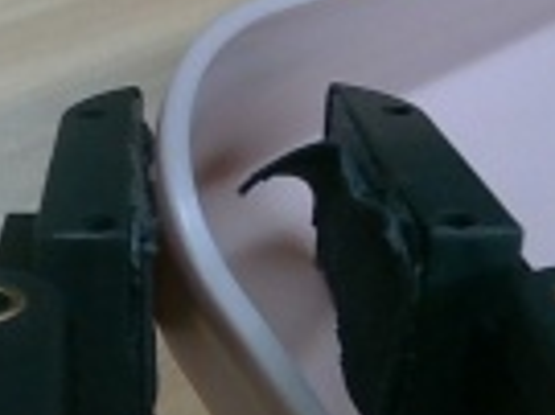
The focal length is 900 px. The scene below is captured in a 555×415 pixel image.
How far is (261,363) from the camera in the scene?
9.6 cm

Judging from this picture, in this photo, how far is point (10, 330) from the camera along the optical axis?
0.07 meters

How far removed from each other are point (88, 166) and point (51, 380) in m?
0.03

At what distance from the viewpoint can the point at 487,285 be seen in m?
0.09

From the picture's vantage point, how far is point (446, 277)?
0.282ft

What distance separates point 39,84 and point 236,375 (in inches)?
5.40

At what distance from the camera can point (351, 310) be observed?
0.341ft

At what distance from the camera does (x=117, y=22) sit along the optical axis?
0.766 ft

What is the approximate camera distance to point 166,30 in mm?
240

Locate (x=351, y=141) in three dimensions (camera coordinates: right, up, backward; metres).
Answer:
(0.009, 0.008, -0.110)

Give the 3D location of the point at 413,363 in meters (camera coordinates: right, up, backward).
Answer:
(0.013, -0.015, -0.089)

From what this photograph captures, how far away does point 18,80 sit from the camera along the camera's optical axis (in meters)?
0.21

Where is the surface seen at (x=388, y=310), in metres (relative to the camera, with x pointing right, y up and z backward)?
(0.011, -0.010, -0.092)

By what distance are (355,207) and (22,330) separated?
0.04 metres

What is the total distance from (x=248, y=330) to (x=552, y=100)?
0.450ft

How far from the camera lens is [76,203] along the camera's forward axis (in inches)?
3.44
